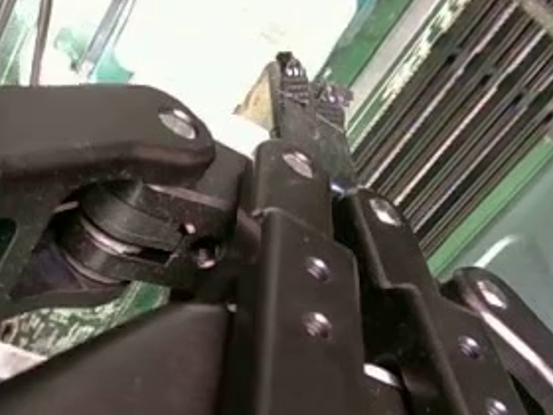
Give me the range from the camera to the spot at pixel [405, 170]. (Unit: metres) 0.204 metres
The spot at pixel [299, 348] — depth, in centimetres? 8.4 centimetres
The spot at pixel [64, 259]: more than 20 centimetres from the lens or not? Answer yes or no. no
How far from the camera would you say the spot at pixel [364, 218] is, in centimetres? 13.1 centimetres
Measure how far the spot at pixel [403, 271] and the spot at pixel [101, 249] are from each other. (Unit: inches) 1.8 inches
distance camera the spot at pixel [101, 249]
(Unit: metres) 0.115 metres
